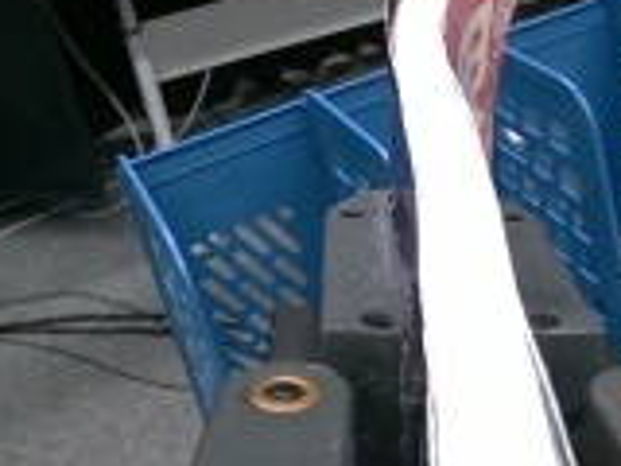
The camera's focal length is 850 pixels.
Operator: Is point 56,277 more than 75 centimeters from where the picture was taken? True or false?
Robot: True
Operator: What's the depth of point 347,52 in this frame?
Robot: 214.0 centimeters
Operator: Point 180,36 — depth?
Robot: 187.3 centimeters
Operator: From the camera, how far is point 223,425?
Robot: 7.0 centimeters
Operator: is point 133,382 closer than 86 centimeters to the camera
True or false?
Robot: False
